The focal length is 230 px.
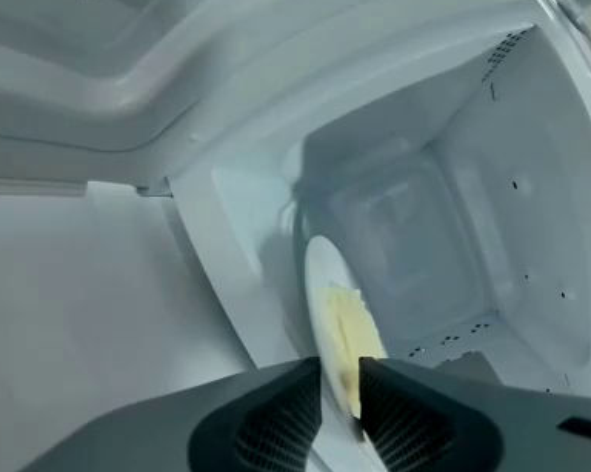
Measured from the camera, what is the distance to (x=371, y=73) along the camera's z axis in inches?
3.27

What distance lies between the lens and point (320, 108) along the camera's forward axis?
98 mm

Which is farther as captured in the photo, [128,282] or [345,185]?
[345,185]

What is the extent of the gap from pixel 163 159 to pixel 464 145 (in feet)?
0.911

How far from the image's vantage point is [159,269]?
0.365 feet

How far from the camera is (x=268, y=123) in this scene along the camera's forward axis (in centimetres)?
9.8

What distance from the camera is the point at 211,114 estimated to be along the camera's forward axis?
0.084 m

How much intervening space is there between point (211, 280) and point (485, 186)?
28.1 centimetres

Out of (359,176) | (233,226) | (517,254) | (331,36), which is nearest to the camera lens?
(331,36)

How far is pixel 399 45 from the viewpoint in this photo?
7.0 cm

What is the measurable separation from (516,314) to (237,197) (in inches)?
13.67

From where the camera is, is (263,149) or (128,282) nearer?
(128,282)

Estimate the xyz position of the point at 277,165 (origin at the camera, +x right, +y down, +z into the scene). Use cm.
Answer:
(-1.2, -4.7, 15.1)

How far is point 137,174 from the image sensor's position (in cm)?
9.7

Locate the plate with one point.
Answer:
[323, 265]

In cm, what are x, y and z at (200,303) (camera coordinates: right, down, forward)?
(-5.3, 3.7, 12.4)

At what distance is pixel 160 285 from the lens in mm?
108

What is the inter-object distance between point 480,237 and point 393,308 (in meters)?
0.171
